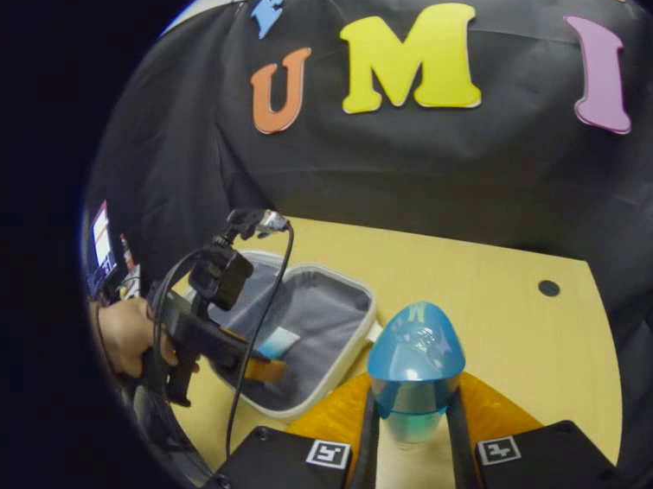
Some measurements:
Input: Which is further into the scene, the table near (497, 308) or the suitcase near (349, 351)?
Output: The table
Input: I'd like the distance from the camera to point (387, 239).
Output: 29.0 inches
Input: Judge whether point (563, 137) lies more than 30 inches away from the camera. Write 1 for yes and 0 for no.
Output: 0
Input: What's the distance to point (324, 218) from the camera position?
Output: 35.8 inches
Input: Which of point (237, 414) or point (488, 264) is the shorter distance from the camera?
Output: Point (237, 414)
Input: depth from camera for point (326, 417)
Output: 3.7 inches
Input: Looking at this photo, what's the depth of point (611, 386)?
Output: 8.0 inches
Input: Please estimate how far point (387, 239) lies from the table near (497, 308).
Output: 14.3 inches
